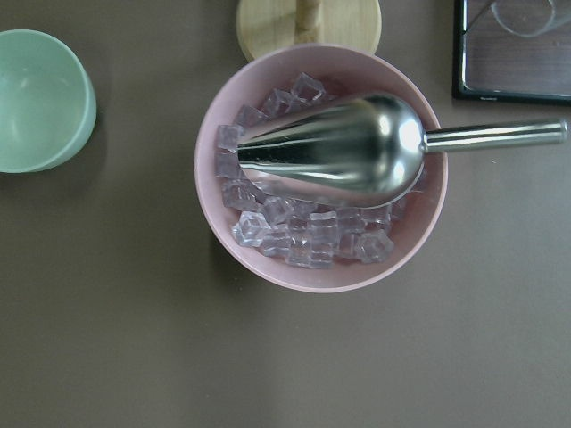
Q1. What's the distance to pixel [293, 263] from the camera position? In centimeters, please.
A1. Around 36.6 centimeters

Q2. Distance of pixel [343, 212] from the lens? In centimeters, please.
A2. Around 35.7 centimeters

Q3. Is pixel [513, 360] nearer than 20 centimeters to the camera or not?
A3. No

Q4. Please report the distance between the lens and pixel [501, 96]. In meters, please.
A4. Around 0.418 meters

